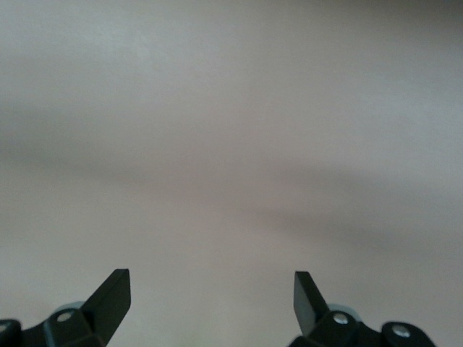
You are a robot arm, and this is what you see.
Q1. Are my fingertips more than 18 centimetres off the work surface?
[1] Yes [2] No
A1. 1

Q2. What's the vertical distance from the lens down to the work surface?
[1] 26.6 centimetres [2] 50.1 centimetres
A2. 2

